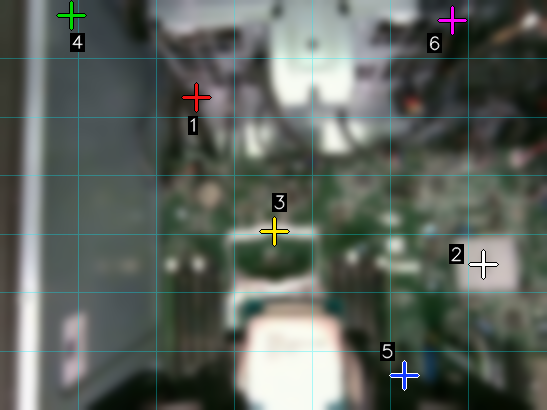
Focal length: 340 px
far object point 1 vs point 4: Point 1.
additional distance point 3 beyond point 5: 6.6in.
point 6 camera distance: 7.5in.
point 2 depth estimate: 9.9in.
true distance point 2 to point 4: 11.9in.
